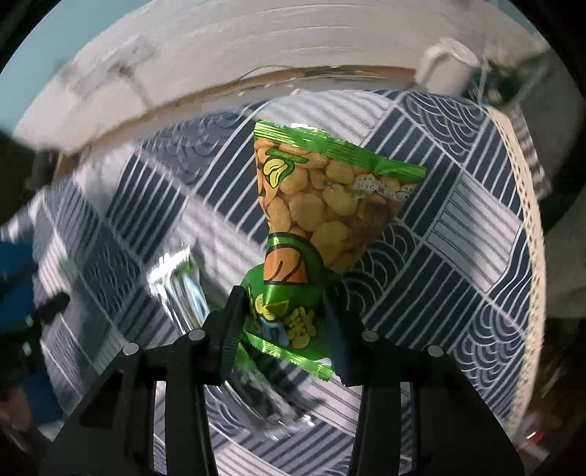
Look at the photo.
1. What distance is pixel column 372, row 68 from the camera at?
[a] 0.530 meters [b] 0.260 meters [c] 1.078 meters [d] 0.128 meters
a
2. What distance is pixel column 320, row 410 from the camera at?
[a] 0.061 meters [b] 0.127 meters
b
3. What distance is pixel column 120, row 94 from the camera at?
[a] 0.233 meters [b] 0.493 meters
b
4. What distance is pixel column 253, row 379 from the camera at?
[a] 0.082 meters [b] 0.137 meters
b
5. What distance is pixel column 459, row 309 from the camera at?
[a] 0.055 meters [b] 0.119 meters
b
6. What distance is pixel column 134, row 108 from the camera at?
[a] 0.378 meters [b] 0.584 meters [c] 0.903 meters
b
